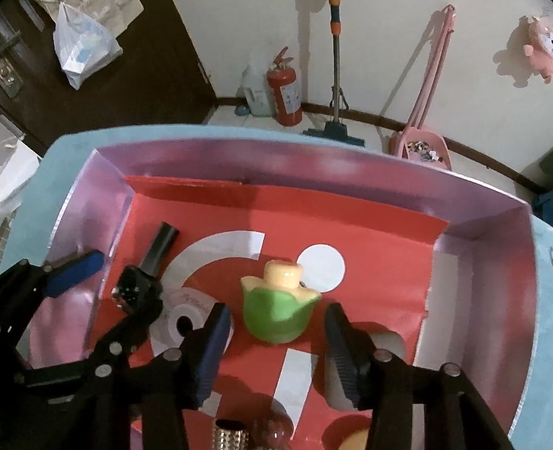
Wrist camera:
3D distance between pixel <307, 263> and pixel <89, 260>: 0.161 meters
pixel <337, 343> depth (from camera): 0.092 meters
pixel <410, 229> range from camera: 0.141 meters
farther item, pixel <197, 348> vs pixel <89, 260>: Pixel <89, 260>
pixel <101, 243> camera depth: 0.177 meters
sensor-to-pixel <307, 263> distance: 0.158 meters
pixel <245, 60> distance from lens: 0.951 meters
